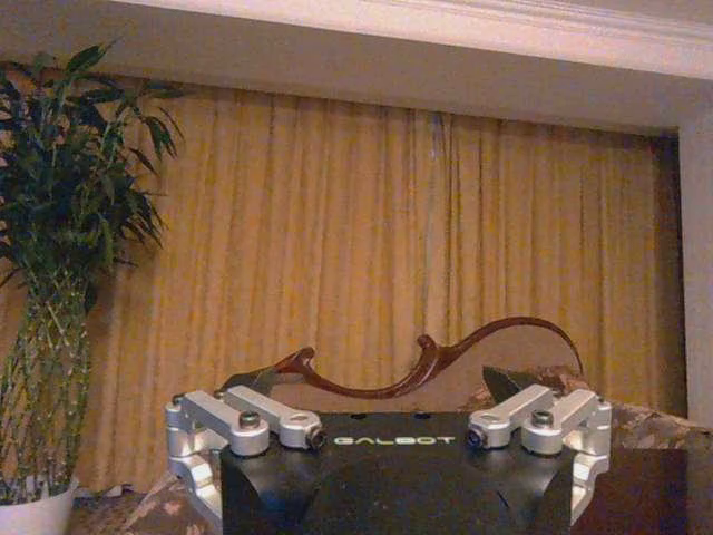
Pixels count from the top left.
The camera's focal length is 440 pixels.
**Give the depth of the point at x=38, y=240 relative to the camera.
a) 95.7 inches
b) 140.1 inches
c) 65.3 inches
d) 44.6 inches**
c

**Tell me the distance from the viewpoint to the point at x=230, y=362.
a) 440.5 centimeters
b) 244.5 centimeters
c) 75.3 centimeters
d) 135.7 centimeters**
b

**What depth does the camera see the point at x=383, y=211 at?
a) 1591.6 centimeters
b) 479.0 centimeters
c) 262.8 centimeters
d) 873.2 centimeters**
c

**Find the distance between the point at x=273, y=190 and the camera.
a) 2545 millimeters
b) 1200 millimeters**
a

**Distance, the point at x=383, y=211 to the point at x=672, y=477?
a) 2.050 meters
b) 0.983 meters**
a

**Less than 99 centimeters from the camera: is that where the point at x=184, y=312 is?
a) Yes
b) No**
b

